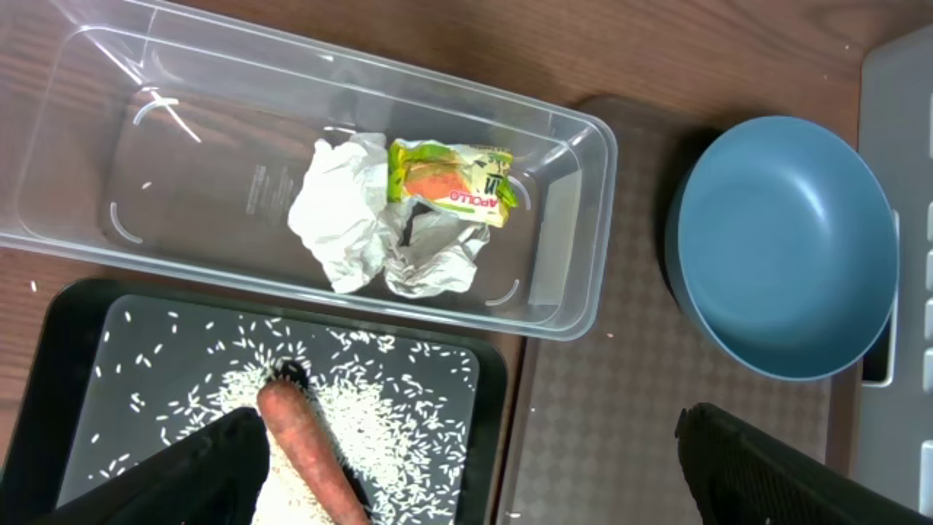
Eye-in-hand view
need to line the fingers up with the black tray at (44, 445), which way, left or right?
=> left
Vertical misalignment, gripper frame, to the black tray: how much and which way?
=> down by 147 mm
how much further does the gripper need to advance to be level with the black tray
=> 131 mm
